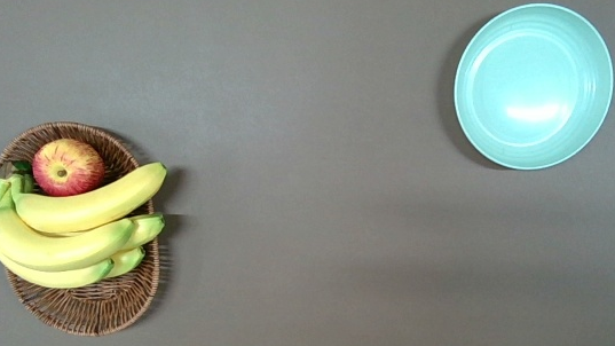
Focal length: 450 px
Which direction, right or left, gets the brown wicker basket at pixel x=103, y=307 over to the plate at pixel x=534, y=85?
right
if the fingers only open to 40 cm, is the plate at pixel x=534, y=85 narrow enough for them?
yes
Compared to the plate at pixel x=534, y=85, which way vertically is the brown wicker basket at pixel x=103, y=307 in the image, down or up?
down
